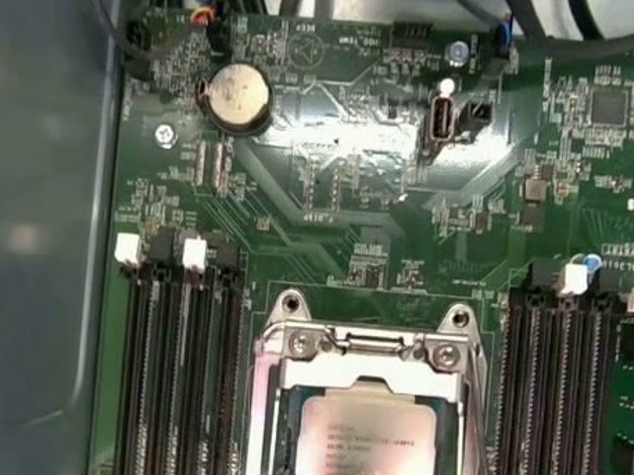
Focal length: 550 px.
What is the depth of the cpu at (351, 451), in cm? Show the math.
Real size ≈ 4.4 cm
Edges: (296, 447), (435, 458)
Size in the image = √((435 − 296)² + (458 − 447)²) = 139 px
Depth = focal length × real size / size in the image = 550 × 4.4 / 139 = 17.4 cm
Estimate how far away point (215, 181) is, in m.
0.184
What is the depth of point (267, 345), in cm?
18.0
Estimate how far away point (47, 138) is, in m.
0.146
